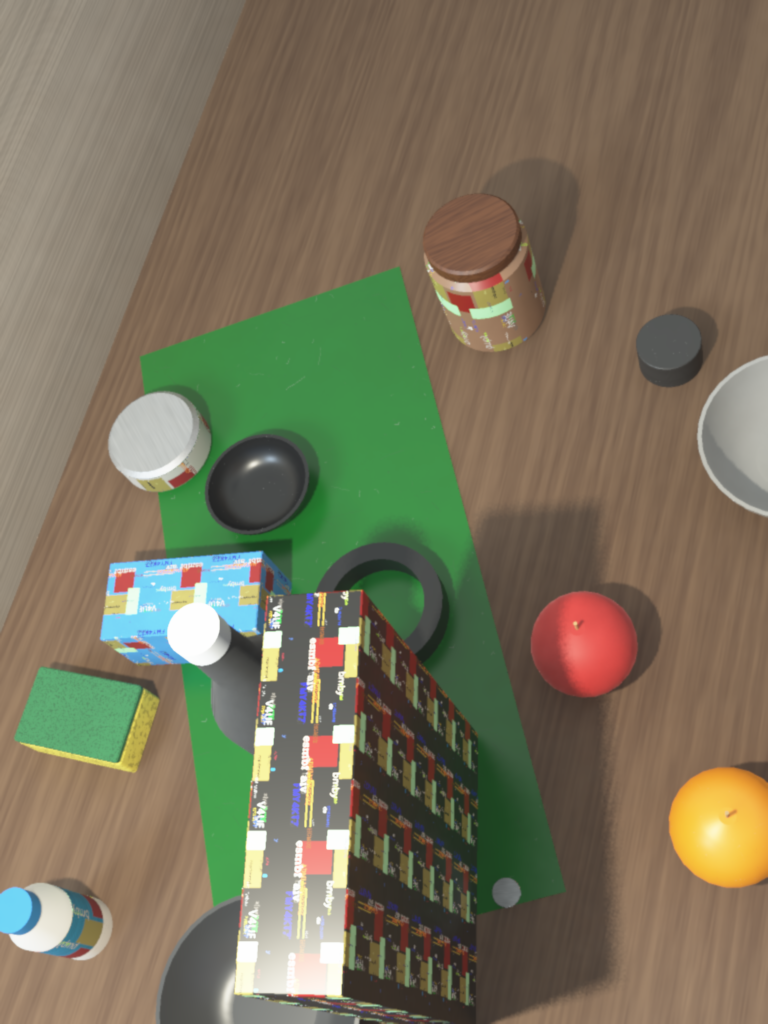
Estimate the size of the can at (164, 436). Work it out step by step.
Physical size ≈ 8.3 cm
Endpoints: (126, 475), (194, 407)
Size in pixels = sqrt((194 - 126)^2 + (475 - 407)^2) = 96 px
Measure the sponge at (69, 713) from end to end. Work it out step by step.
Physical size ≈ 10.1 cm
Endpoints: (26, 704), (149, 731)
Size in pixels = sqrt((149 - 26)^2 + (731 - 704)^2) = 126 px
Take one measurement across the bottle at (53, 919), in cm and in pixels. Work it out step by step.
Physical size ≈ 4.6 cm
Endpoints: (47, 953), (60, 888)
Size in pixels = sqrt((60 - 47)^2 + (953 - 888)^2) = 66 px
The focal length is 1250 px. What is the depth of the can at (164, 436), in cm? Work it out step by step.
Distance = focal length * physical size / size in pixels = 1250 * 8.3 / 96 = 108.1 cm
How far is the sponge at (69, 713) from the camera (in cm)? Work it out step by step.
Distance = focal length * physical size / size in pixels = 1250 * 10.1 / 126 = 100.2 cm
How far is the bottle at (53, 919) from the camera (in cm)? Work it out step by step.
Distance = focal length * physical size / size in pixels = 1250 * 4.6 / 66 = 87.1 cm
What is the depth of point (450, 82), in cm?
119.3
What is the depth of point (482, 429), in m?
1.027
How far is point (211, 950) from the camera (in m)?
0.887
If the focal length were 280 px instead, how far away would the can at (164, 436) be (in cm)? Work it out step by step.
Distance = focal length * physical size / size in pixels = 280 * 8.3 / 96 = 24.2 cm
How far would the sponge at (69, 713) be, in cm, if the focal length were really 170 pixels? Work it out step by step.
Distance = focal length * physical size / size in pixels = 170 * 10.1 / 126 = 13.6 cm
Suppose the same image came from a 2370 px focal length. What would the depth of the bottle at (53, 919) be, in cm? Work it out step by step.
Distance = focal length * physical size / size in pixels = 2370 * 4.6 / 66 = 165.2 cm
